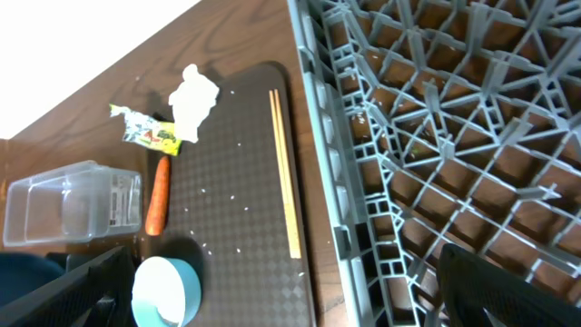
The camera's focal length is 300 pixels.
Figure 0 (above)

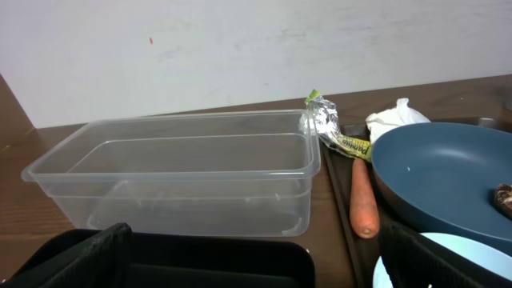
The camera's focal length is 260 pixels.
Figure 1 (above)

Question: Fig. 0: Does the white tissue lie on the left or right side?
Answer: left

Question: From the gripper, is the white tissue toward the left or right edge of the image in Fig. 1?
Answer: right

